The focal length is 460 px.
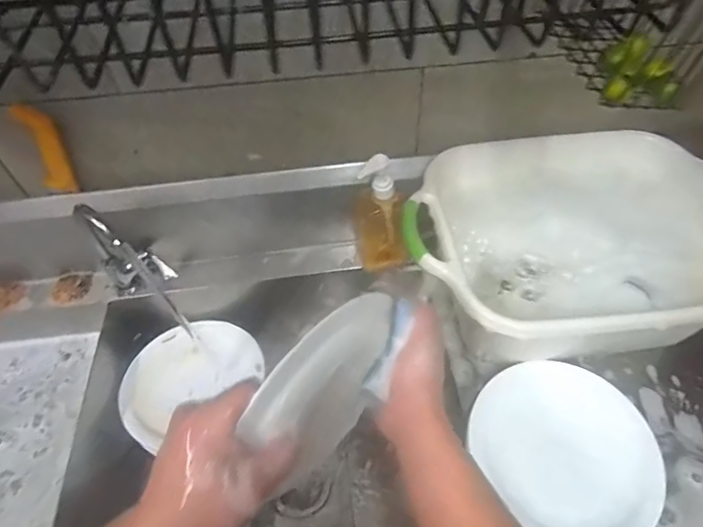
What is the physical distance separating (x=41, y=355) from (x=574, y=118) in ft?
3.324

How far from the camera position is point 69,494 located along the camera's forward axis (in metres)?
0.678

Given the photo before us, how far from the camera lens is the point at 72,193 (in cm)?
71.6

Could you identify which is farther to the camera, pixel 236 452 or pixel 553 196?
pixel 553 196

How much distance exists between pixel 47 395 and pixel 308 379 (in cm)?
66.9

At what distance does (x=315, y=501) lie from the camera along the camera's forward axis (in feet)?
2.737

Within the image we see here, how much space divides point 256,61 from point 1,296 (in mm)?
623

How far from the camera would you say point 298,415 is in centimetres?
35.4

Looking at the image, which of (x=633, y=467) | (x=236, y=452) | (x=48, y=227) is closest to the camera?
(x=236, y=452)

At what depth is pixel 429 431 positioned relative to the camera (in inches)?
15.41

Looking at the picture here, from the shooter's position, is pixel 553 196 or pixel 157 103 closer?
pixel 157 103

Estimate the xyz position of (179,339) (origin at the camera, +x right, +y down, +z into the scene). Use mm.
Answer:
(-311, 138, 833)

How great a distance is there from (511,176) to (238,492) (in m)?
0.605

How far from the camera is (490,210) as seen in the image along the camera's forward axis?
702 mm

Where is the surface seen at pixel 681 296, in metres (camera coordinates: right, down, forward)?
(0.419, 0.041, 0.564)

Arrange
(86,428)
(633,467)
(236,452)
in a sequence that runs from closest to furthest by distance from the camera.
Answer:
1. (236,452)
2. (633,467)
3. (86,428)

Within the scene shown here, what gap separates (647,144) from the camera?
67.6 centimetres

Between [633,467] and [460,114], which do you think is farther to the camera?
[460,114]

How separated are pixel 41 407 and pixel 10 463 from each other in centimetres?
9.0

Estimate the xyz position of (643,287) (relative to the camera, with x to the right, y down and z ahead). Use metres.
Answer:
(0.389, 0.031, 0.593)

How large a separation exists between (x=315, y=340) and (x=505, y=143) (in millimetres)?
528

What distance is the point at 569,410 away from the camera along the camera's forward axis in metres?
0.636

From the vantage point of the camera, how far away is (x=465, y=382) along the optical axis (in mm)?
665
